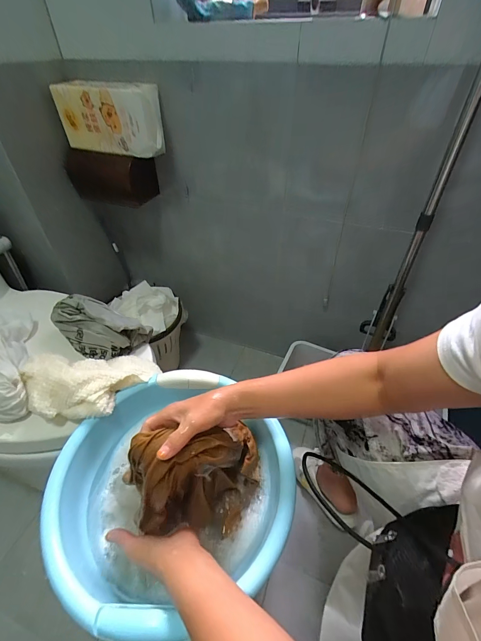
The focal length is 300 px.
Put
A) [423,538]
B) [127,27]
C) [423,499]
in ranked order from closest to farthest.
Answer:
[423,538], [423,499], [127,27]

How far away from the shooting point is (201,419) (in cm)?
38.0

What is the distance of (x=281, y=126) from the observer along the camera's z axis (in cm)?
81.6

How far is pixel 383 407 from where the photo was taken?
0.374 meters

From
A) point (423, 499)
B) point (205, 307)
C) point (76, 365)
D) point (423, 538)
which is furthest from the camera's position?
point (205, 307)

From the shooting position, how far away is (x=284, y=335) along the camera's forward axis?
1316 millimetres

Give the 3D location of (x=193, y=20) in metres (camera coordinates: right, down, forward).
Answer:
(-0.097, -0.613, 0.623)

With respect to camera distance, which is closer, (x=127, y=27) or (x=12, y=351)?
(x=12, y=351)

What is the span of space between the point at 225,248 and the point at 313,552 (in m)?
0.915

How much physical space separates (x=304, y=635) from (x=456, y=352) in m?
0.739

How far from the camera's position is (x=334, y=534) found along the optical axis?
2.485ft

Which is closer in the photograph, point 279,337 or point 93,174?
point 93,174

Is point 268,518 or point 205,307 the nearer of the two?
point 268,518

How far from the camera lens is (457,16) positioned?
516 millimetres

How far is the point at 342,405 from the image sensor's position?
38.9 cm

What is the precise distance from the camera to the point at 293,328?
4.234ft

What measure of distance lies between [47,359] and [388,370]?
0.548m

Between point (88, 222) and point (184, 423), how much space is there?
0.777m

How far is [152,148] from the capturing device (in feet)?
2.362

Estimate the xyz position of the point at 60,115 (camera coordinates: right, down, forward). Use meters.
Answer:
(-0.432, -0.494, 0.733)

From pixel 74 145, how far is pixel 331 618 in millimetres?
1137

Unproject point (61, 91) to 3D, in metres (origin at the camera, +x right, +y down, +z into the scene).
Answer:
(-0.404, -0.517, 0.689)

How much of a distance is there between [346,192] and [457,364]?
1007 millimetres
